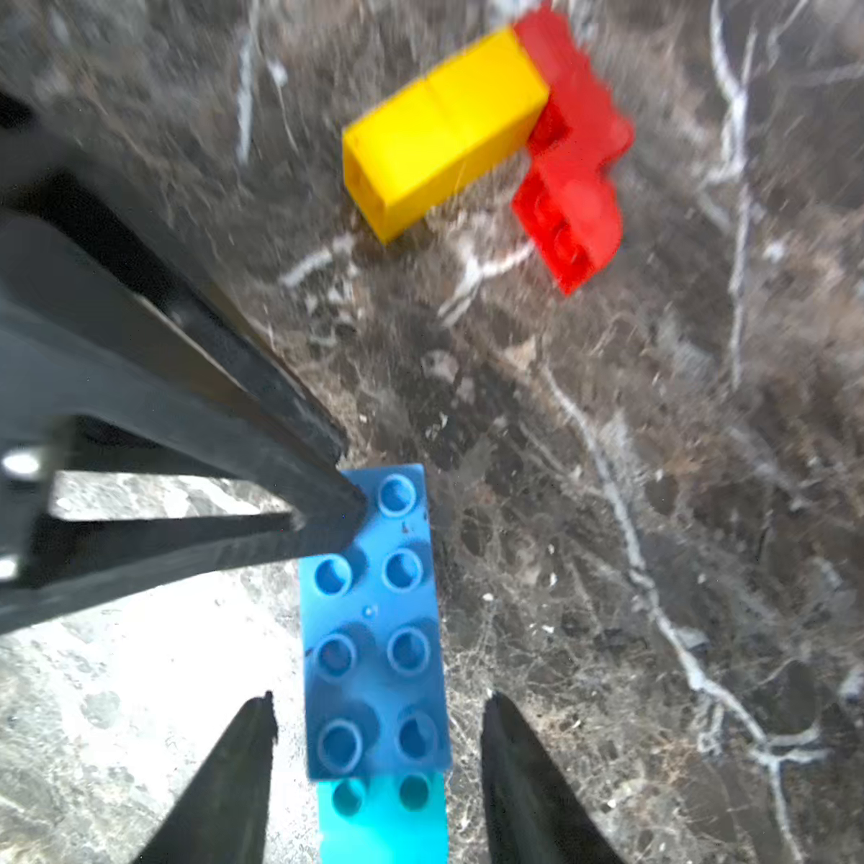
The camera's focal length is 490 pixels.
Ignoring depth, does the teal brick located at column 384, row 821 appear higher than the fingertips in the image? No.
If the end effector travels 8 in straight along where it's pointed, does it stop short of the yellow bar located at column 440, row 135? No.
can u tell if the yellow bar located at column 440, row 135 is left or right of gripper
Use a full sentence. To grasp the yellow bar located at column 440, row 135, the jaws have to slide right.
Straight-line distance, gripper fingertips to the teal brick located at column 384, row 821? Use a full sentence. The distance separating the teal brick located at column 384, row 821 from the fingertips is 2.4 cm.
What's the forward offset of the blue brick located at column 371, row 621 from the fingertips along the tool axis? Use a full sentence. Counting only the direction the gripper points, the blue brick located at column 371, row 621 is ahead of the jaw tips by 1.8 cm.
